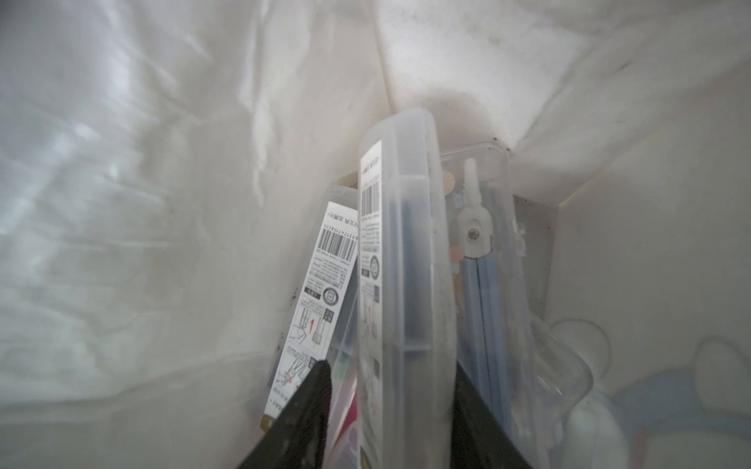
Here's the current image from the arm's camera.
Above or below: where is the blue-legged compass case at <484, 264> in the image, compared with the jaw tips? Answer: above
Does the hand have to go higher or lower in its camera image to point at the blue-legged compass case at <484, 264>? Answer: up
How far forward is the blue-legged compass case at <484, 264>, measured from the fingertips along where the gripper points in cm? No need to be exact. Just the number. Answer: 2
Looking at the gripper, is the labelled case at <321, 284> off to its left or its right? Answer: left
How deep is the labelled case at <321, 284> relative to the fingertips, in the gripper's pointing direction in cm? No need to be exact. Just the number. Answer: 3
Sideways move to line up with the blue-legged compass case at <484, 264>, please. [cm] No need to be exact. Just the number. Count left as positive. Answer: -4
